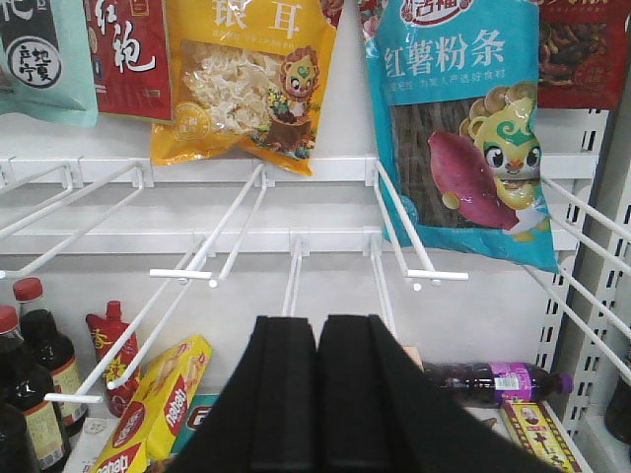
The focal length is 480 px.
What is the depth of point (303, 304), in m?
0.697
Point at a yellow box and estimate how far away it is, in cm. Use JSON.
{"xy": [143, 438], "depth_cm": 54.0}
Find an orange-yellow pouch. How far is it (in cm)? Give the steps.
Position in the image: (250, 59)
Endpoints: (174, 77), (324, 87)
Span in the image = √((324 − 174)² + (87 − 77)²) = 150 px
Physical span ≈ 16.2 cm
Distance = focal length × physical span ÷ span in the image = 480 × 16.2 ÷ 150 = 51.8 cm
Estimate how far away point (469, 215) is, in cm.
50.9
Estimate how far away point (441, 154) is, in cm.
50.3
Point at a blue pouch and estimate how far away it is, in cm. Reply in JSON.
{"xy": [455, 63], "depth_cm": 46.8}
